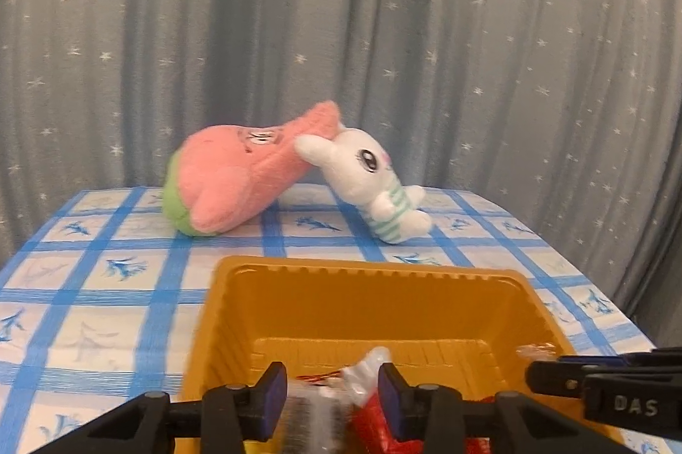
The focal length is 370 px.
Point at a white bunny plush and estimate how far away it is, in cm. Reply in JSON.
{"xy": [353, 162], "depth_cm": 39.8}
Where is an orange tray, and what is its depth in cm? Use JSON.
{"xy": [452, 326], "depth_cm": 32.2}
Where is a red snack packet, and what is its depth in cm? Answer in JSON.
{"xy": [389, 453], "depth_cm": 18.0}
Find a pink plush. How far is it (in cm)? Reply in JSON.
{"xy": [229, 174], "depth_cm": 38.4}
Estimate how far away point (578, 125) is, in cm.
77.5
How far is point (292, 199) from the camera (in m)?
0.574
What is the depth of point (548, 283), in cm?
44.1
